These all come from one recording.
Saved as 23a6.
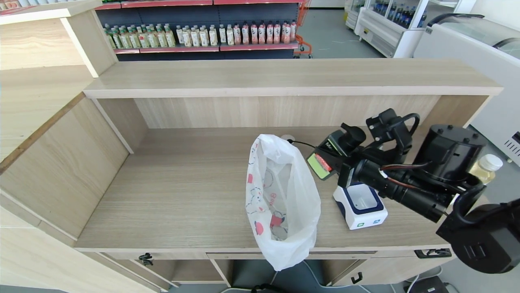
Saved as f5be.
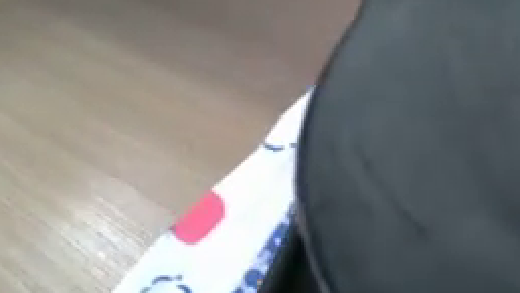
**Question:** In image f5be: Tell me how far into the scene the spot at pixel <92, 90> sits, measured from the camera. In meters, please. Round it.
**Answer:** about 0.60 m

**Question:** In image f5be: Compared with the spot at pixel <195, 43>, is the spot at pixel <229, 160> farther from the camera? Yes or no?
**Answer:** no

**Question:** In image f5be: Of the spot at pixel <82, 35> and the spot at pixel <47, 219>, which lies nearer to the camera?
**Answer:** the spot at pixel <47, 219>

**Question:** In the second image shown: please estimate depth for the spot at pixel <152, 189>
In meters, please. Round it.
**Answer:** about 0.49 m

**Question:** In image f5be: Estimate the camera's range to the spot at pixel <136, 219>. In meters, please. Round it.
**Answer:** about 0.48 m

